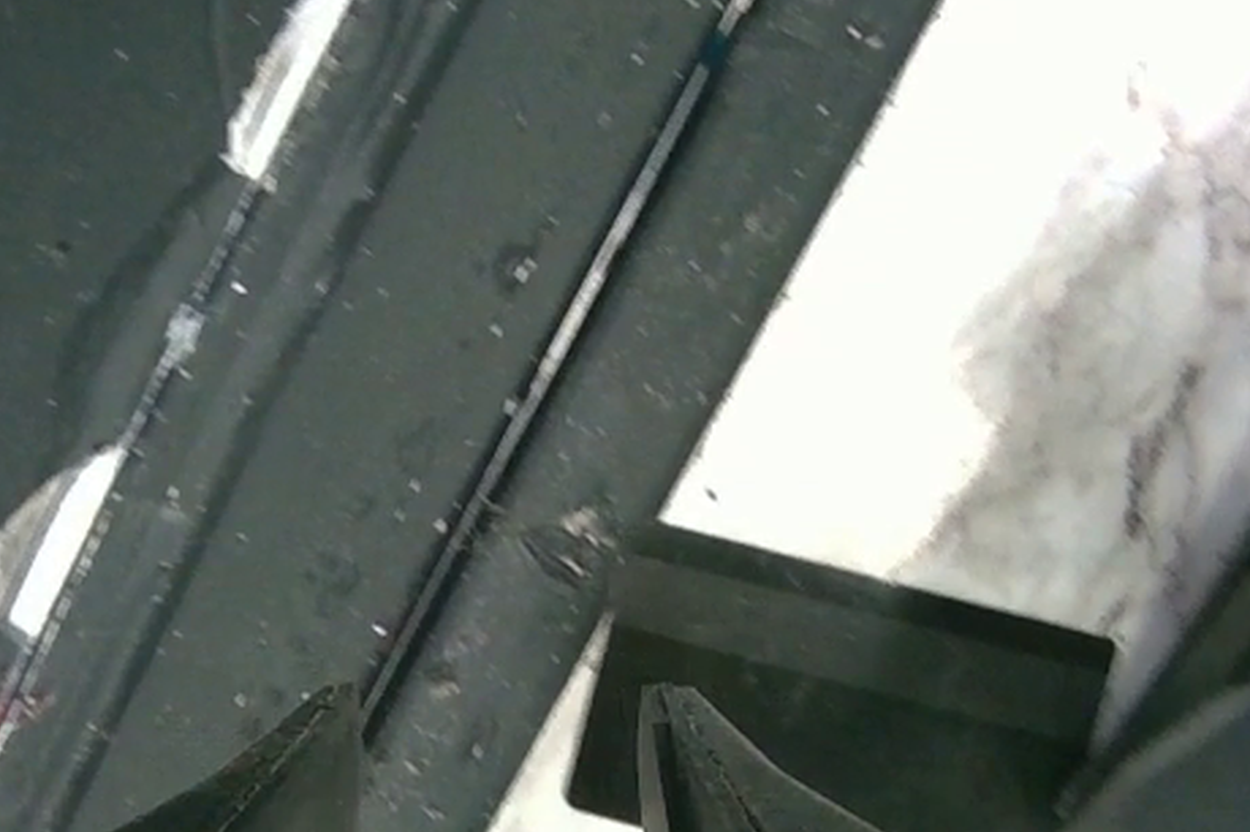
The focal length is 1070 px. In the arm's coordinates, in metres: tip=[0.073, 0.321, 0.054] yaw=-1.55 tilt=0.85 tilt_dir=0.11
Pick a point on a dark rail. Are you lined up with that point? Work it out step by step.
Dark rail: pixel (580, 311)
Spot straight below the gripper: (541, 674)
Error right in the picture ≈ 0.007 m
Error up in the picture ≈ 0.066 m
Picture right, in the arm's axes = (cos(yaw), sin(yaw)) = (cos(-1.55), sin(-1.55)) = (0.021, -1.000)
Picture up, in the arm's axes = (-sin(yaw), cos(yaw)) = (1.000, 0.021)
Move = error right · picture right + error up · picture up = 0.007 · (0.021, -1.000) + 0.066 · (1.000, 0.021) = (0.066, -0.006) m
Target = tip + move = (0.073, 0.321) + (0.066, -0.006) = (0.139, 0.315) m
Distance to move = √(0.066² + (-0.006)²) = 0.066 m
Lined up (within 0.02 m)? 0.066 ≥ 0.02, so no
